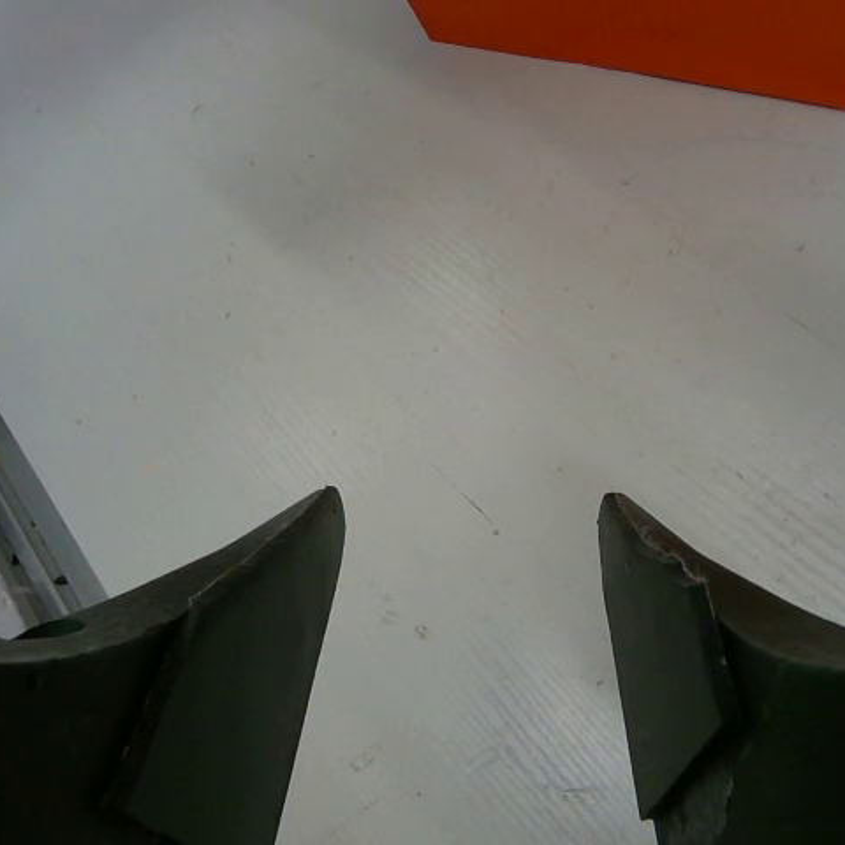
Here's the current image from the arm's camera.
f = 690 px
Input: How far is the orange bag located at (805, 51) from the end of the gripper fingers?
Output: approx. 22.3 centimeters
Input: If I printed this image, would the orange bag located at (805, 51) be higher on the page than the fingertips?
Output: yes
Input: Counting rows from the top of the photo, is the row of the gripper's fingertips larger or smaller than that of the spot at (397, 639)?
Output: smaller
